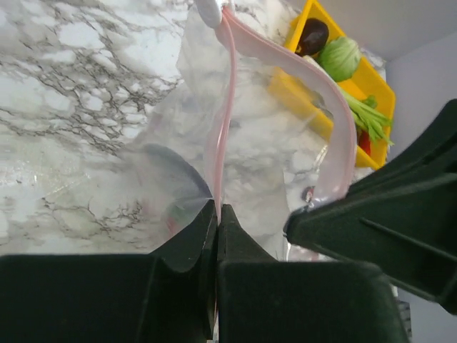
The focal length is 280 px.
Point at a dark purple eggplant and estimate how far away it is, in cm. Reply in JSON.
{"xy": [315, 35], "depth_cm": 58.7}
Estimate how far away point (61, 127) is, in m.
0.371
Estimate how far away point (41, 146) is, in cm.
35.6
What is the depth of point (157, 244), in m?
0.425
